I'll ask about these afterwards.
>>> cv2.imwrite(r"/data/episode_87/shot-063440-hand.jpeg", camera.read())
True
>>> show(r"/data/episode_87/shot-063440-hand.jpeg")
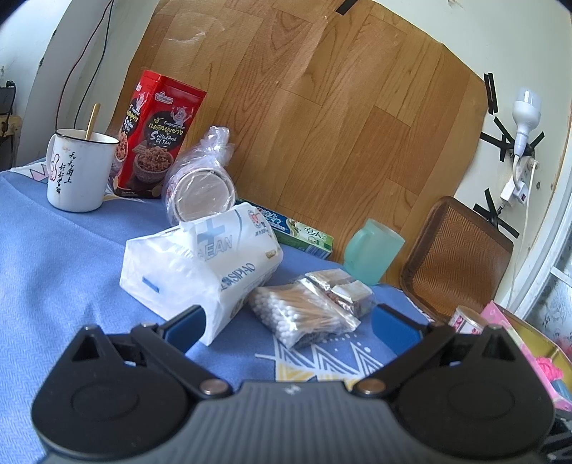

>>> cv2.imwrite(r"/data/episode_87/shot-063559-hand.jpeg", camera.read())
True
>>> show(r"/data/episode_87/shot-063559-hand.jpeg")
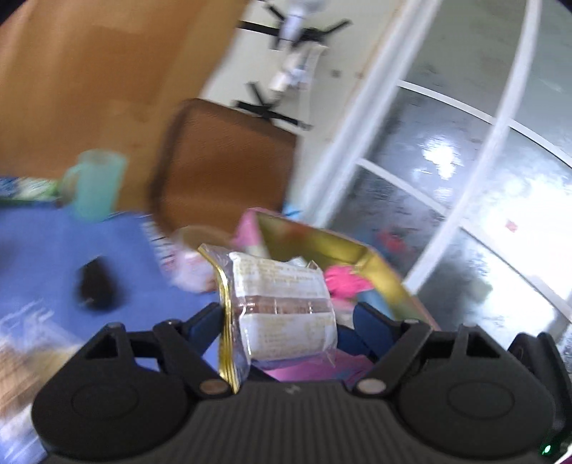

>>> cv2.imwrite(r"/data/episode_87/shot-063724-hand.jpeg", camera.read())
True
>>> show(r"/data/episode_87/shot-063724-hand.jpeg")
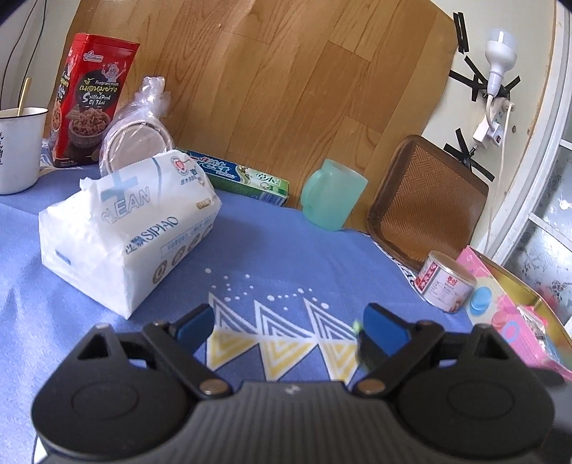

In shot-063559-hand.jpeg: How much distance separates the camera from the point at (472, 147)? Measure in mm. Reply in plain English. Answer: The distance between the lens and the point at (472, 147) is 503 mm.
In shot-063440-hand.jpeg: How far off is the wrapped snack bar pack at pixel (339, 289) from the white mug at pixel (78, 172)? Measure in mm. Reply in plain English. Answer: Going straight from the white mug at pixel (78, 172) to the wrapped snack bar pack at pixel (339, 289) covers 316 mm.
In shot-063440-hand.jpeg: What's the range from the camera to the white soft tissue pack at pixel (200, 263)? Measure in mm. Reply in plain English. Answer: The camera sees the white soft tissue pack at pixel (200, 263) at a depth of 160 mm.
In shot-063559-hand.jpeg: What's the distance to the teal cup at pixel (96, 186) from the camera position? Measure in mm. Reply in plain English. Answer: Relative to the camera, the teal cup at pixel (96, 186) sits at a depth of 315 mm.
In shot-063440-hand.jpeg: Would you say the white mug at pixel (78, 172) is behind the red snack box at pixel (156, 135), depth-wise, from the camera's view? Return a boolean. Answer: False
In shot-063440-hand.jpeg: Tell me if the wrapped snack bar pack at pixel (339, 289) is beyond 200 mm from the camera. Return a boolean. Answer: True
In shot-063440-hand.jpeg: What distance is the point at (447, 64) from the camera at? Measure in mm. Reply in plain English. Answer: The point at (447, 64) has a depth from the camera of 404 mm.
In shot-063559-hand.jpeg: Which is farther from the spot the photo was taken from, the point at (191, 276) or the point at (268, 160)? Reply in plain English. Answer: Of the point at (191, 276) and the point at (268, 160), the more remote from the camera is the point at (268, 160).
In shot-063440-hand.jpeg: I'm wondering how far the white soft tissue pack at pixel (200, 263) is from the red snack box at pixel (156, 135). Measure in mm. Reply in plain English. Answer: Between the red snack box at pixel (156, 135) and the white soft tissue pack at pixel (200, 263), the distance is 266 mm.
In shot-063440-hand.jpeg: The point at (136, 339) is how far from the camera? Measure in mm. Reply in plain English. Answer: Measured from the camera, the point at (136, 339) is 78 mm away.
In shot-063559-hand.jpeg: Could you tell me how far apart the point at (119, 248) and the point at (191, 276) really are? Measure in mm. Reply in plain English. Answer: Measured in 3D, the distance from the point at (119, 248) to the point at (191, 276) is 121 mm.
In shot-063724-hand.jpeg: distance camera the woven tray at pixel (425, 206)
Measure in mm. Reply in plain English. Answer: Seen from the camera, the woven tray at pixel (425, 206) lies at a depth of 531 mm.
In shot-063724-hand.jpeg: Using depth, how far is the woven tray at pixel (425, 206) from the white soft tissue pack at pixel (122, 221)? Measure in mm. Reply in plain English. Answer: A string stretched from the woven tray at pixel (425, 206) to the white soft tissue pack at pixel (122, 221) would measure 563 mm.
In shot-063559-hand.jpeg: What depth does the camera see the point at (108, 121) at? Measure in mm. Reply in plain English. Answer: In camera coordinates, the point at (108, 121) has a depth of 348 mm.
